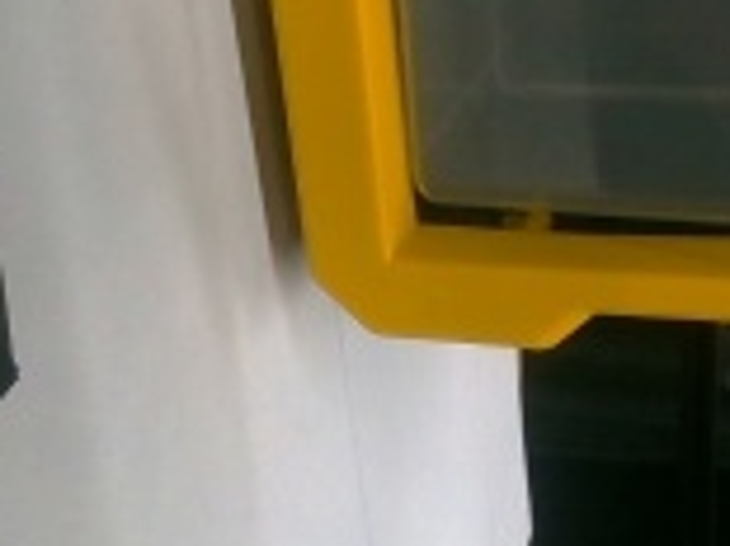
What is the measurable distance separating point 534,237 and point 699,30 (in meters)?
0.044

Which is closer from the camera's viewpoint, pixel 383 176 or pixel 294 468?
pixel 383 176

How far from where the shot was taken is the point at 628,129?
162 mm

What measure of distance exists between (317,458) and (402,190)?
0.069 m

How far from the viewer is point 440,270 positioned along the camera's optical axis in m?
0.174

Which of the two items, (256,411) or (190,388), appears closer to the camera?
(190,388)

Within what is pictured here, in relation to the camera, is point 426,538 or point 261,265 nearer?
point 261,265

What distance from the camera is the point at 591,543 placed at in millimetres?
1286

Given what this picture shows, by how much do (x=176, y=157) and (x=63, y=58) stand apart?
31 mm

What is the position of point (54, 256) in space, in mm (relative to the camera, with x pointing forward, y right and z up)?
(132, -39, 2)

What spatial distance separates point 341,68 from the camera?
0.162m

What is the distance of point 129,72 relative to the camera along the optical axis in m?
0.143

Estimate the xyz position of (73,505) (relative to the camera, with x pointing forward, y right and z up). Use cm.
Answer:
(14.1, -3.9, -3.1)

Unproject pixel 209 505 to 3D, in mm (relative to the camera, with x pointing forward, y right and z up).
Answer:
(177, -26, -38)

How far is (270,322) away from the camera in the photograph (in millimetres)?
193

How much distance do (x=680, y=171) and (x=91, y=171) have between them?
0.298 ft

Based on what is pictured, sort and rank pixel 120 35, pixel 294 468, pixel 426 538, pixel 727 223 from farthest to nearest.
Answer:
1. pixel 426 538
2. pixel 294 468
3. pixel 727 223
4. pixel 120 35

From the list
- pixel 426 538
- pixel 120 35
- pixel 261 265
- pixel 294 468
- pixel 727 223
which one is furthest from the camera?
pixel 426 538

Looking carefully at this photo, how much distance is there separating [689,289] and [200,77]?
0.084 meters

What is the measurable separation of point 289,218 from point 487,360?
17.1 centimetres

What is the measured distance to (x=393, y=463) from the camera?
0.265m

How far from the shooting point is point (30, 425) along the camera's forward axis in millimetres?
132

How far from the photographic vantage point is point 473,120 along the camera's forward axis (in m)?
0.171
